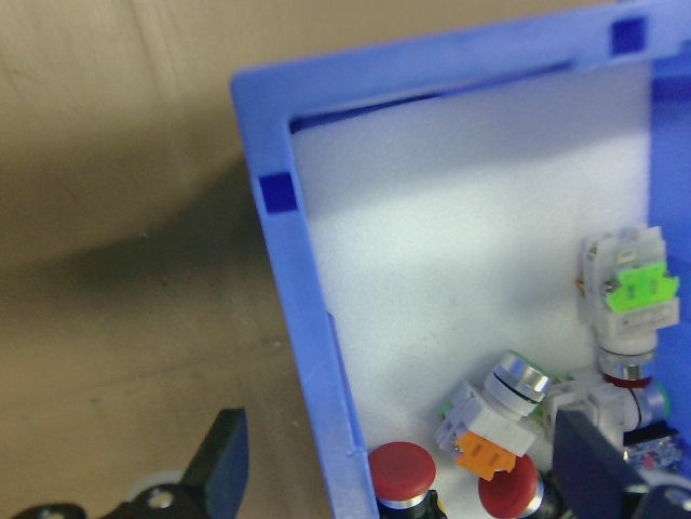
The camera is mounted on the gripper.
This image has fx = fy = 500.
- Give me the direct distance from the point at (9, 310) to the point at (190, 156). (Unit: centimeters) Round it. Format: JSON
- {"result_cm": 11}
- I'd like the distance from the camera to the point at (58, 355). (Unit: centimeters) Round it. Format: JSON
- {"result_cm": 24}
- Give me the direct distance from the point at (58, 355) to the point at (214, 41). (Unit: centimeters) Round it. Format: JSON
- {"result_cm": 16}
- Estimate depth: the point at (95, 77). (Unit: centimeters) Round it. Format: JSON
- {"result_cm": 21}
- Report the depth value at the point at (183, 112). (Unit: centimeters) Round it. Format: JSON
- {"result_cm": 22}
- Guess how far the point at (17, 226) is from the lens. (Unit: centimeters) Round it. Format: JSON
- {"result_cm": 22}
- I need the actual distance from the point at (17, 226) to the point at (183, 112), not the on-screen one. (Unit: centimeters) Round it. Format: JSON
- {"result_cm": 9}
